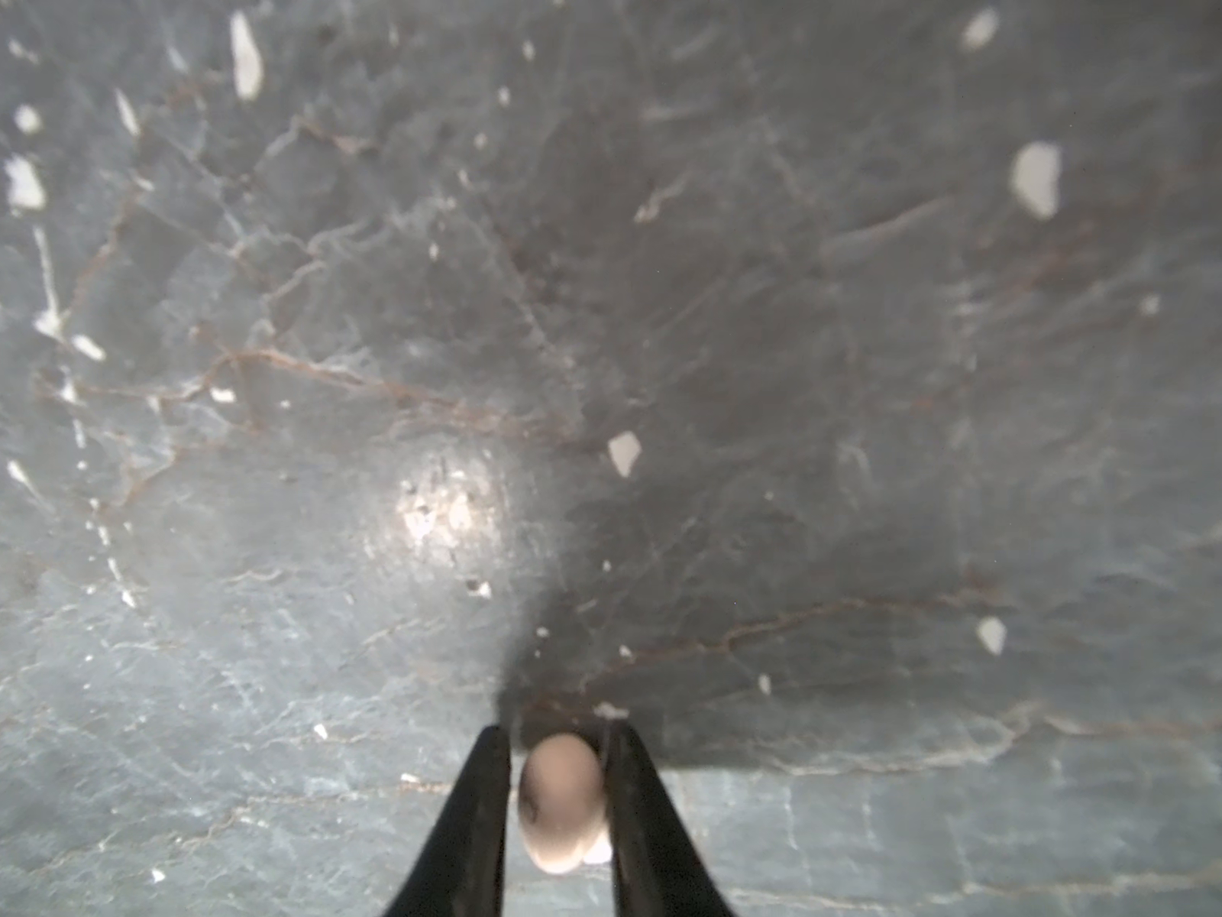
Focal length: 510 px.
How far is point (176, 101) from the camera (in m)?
0.061
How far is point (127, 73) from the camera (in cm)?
6.0
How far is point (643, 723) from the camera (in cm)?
9.2
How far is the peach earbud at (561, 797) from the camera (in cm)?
8.9
